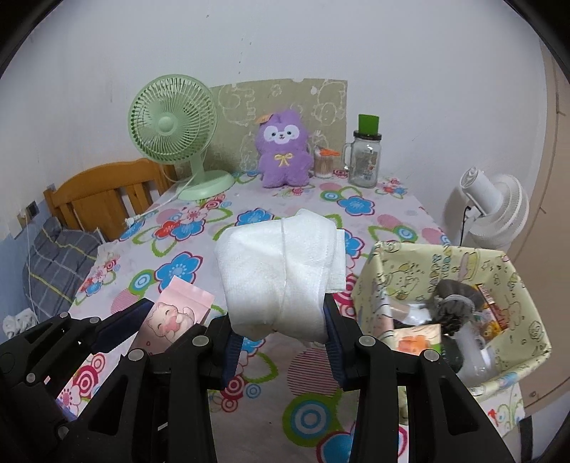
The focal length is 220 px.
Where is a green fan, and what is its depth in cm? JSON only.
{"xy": [173, 116], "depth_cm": 35.3}
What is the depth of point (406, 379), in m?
0.061
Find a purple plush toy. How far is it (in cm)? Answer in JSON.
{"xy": [285, 161], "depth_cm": 50.5}
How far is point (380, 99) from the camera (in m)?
0.489
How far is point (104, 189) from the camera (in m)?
0.650
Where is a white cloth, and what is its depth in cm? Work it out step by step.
Pixel: (278, 267)
Opposite edges: (280, 219), (280, 332)
Size in the image = 332 - 219 = 113 px
True size ~ 5.6 cm
Depth = focal length * true size / size in the image = 220 * 5.6 / 113 = 10.9 cm
